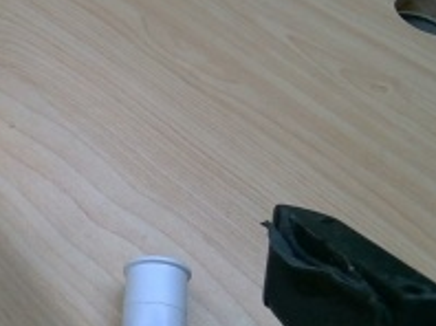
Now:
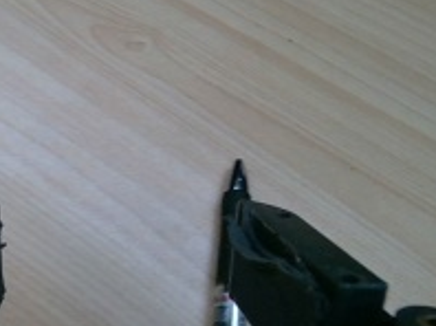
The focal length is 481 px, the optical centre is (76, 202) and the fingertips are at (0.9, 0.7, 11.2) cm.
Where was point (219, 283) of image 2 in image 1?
out of view
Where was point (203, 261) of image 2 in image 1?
out of view
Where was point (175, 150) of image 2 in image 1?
[424, 168]
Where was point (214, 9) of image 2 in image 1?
out of view
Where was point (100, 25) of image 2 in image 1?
[348, 69]
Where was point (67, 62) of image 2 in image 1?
[324, 91]
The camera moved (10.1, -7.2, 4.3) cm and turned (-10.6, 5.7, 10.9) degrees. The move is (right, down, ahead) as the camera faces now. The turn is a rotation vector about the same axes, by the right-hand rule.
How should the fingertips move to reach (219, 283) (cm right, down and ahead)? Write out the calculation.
Match in image 1: out of view, so can't triangulate
Depth by eye ≈ 18.3 cm
Right of the camera = (x − centre x) × depth / focal length = (219 − 76) × 18.3 / 481 = 5.4 cm
Down from the camera = (y − centre y) × depth / focal length = (283 − 202) × 18.3 / 481 = 3.1 cm
Offset = (right, down, depth) − fingertips = (5.4, 3.1, 18.3) − (0.9, 0.7, 11.2) = (4.5, 2.4, 7.1) cm
Is that point where the fingertips would close? no
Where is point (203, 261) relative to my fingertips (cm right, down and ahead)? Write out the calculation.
Match in image 1: out of view, so can't triangulate
Depth by eye ≈ 18.7 cm
Right of the camera = (x − centre x) × depth / focal length = (203 − 76) × 18.7 / 481 = 4.9 cm
Down from the camera = (y − centre y) × depth / focal length = (261 − 202) × 18.7 / 481 = 2.3 cm
Offset = (right, down, depth) − fingertips = (4.9, 2.3, 18.7) − (0.9, 0.7, 11.2) = (4.0, 1.6, 7.5) cm
Is that point where the fingertips would close? no
